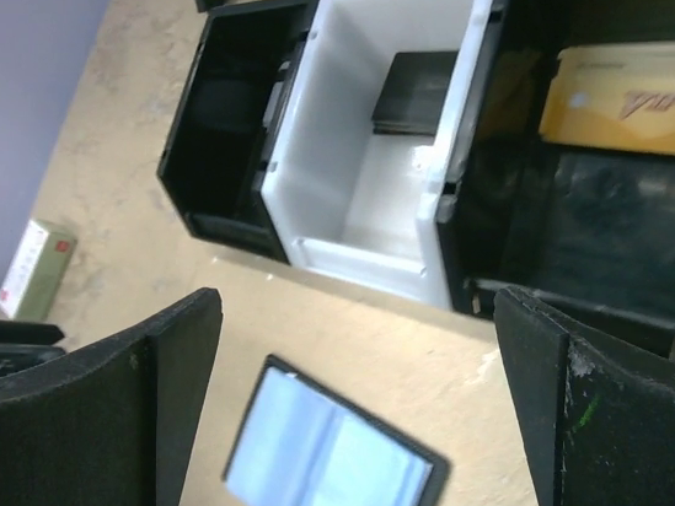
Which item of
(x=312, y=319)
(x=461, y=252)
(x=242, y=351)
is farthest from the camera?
(x=242, y=351)

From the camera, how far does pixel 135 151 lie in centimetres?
55.7

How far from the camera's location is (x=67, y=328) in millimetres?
564

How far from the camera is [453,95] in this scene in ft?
0.777

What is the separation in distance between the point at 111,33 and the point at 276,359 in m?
0.549

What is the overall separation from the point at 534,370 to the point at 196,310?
8.6 centimetres

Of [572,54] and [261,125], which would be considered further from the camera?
[261,125]

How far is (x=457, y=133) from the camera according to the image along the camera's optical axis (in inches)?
9.09

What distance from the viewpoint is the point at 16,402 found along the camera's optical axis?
6.5 centimetres

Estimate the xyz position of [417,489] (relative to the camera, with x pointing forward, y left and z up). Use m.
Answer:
(0.275, -0.046, -0.135)

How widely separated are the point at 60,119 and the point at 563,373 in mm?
793

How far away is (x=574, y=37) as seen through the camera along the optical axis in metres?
0.261

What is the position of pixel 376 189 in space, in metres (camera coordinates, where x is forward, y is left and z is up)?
(0.344, -0.028, 0.045)

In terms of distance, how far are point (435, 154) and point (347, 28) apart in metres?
0.131

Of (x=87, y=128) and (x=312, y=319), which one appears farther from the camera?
(x=87, y=128)

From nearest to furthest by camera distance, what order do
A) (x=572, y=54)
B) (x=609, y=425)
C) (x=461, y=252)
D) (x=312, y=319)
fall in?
(x=609, y=425)
(x=461, y=252)
(x=572, y=54)
(x=312, y=319)

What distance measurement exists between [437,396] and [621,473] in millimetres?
222

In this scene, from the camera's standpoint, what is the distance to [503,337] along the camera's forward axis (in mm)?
138

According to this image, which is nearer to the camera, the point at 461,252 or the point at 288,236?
the point at 461,252

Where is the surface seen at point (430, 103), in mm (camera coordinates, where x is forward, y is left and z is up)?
(315, -62, 99)

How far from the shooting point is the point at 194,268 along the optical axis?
0.450 metres

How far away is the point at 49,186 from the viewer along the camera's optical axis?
0.671 meters

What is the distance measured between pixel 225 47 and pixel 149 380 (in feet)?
1.149
